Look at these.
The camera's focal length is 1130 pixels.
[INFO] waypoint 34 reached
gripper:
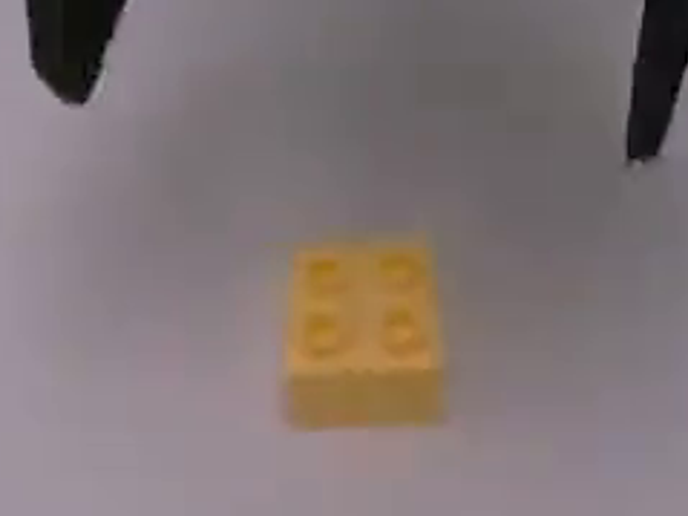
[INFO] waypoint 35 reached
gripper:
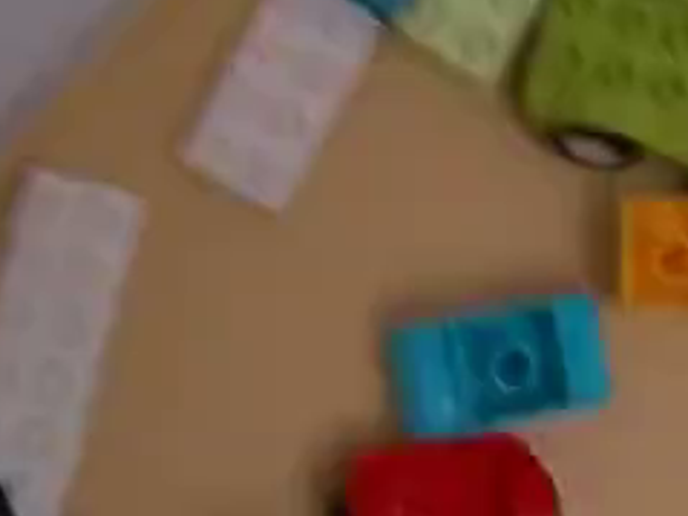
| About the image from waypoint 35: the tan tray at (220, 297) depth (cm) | 32.6 |
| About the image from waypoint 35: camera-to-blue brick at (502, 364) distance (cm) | 31.7 |
